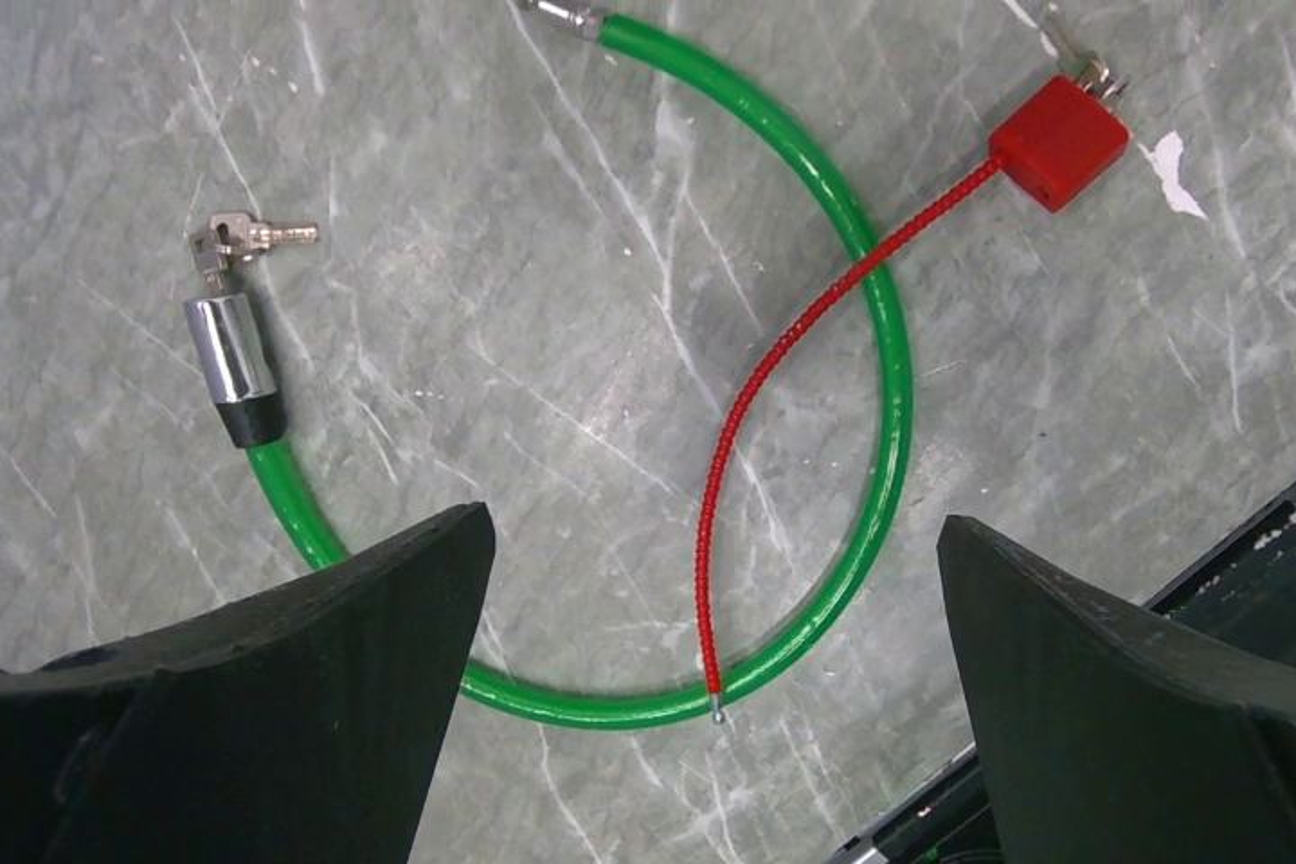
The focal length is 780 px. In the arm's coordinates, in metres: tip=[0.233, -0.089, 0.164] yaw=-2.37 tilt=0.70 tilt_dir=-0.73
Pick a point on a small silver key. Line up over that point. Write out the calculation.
Small silver key: at (247, 234)
Spot straight below the gripper: (755, 408)
Offset right in the picture ≈ -0.196 m
Offset up in the picture ≈ 0.065 m
Picture right, in the arm's axes = (cos(yaw), sin(yaw)) = (cos(-2.37), sin(-2.37)) = (-0.717, -0.697)
Picture up, in the arm's axes = (-sin(yaw), cos(yaw)) = (0.697, -0.717)
Move = offset right × picture right + offset up × picture up = -0.196 × (-0.717, -0.697) + 0.065 × (0.697, -0.717) = (0.186, 0.090) m
Goal = tip + move = (0.233, -0.089) + (0.186, 0.090) = (0.419, 0.001) m
Length of the move = √(0.186² + 0.090²) = 0.207 m
Already lined up (within 0.02 m)? 0.207 ≥ 0.02, so no
